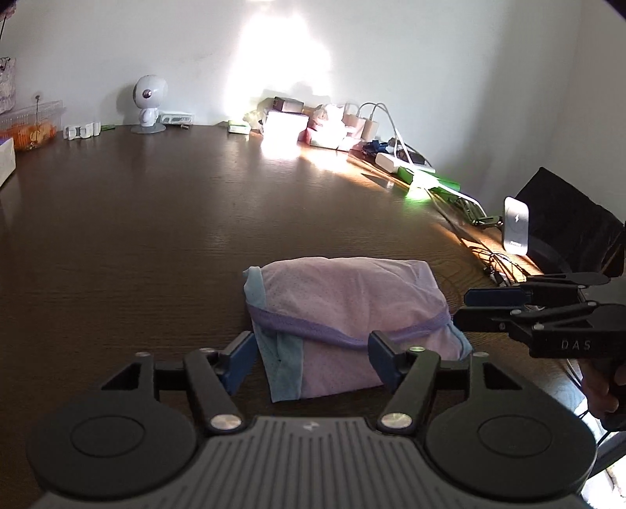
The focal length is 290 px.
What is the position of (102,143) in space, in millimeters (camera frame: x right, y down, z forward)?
(-408, -234, 422)

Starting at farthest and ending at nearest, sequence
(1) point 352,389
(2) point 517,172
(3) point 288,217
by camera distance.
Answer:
(2) point 517,172, (3) point 288,217, (1) point 352,389

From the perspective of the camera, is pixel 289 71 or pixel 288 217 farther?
pixel 289 71

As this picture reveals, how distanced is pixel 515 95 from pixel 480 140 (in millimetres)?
257

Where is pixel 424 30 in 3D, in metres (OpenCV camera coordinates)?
(0.311, -0.653, 0.576)

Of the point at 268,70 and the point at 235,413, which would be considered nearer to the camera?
the point at 235,413

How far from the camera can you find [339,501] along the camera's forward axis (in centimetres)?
3.7

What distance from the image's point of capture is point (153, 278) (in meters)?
0.210

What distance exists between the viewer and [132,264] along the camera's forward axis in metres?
0.215

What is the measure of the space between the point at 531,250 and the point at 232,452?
0.866 m

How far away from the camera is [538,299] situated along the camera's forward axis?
19.2cm

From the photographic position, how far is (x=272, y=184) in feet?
1.332

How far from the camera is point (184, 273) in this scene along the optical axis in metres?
0.225

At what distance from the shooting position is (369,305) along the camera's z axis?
206mm

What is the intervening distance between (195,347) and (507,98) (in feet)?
3.843

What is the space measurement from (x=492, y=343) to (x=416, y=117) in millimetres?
736

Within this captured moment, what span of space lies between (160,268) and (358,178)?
40.4cm

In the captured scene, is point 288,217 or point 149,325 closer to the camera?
point 149,325

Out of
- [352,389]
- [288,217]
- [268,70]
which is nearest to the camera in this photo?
[352,389]

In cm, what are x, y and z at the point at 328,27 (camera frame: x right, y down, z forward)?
(3.8, -58.1, 54.3)

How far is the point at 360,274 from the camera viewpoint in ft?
0.724

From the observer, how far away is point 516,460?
0.127 ft

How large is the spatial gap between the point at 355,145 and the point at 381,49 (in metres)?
0.288
